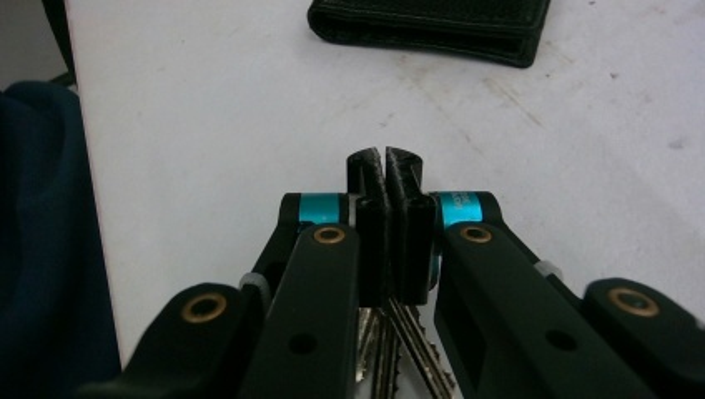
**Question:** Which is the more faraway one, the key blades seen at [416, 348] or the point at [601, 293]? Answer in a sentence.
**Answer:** Between the key blades seen at [416, 348] and the point at [601, 293], the more distant from the lens is the key blades seen at [416, 348].

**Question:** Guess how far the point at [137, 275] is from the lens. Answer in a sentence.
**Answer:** Looking through the camera, the point at [137, 275] is about 0.136 metres away.

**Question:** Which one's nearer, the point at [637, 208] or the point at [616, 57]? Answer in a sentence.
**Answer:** From the camera's viewpoint, the closer of the point at [637, 208] and the point at [616, 57] is the point at [637, 208].

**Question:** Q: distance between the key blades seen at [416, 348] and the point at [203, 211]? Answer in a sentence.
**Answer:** Taking depth into account, the key blades seen at [416, 348] and the point at [203, 211] are 0.096 metres apart.

